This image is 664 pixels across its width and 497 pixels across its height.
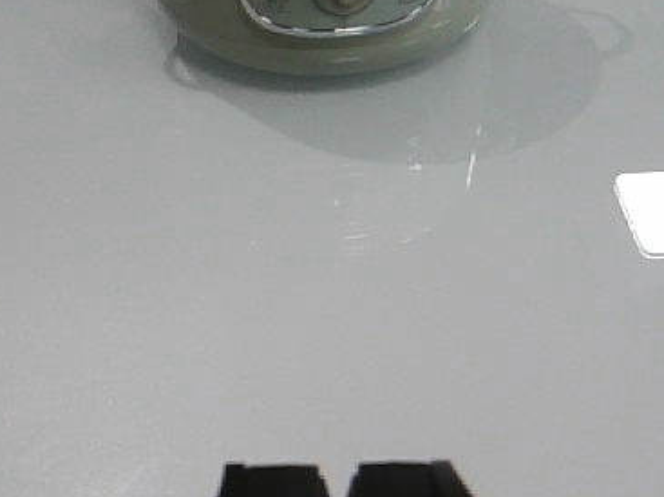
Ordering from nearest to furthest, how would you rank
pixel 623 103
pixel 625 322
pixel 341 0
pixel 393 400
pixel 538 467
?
pixel 538 467 → pixel 393 400 → pixel 625 322 → pixel 341 0 → pixel 623 103

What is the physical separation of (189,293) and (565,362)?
0.190m

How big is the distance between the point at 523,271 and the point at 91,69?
13.45 inches

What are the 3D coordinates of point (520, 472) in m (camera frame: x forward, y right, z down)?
(0.371, 0.079, 0.094)

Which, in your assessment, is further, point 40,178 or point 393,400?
point 40,178

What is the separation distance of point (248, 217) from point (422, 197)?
0.327ft

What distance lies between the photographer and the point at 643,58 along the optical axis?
62.5 cm

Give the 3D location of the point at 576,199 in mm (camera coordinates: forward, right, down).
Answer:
(508, 138, -27)

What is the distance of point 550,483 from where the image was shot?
36.8 cm

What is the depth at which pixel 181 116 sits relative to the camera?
0.580m

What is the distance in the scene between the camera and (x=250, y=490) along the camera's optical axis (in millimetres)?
105

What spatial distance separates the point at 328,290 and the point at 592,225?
153 mm

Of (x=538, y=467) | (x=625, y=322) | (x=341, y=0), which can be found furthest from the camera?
(x=341, y=0)

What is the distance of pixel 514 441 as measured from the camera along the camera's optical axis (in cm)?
38.3

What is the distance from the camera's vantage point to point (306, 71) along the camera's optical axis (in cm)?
57.9

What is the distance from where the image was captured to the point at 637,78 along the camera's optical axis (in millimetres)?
605

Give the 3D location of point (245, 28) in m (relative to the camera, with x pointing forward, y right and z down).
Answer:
(0.562, -0.054, -0.137)

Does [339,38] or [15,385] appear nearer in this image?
[15,385]

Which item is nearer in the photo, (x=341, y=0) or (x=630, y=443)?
(x=630, y=443)

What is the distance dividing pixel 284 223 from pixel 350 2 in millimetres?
141

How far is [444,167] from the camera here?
0.533 meters

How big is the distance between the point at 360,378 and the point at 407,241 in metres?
0.100

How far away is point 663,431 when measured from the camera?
38.8 cm
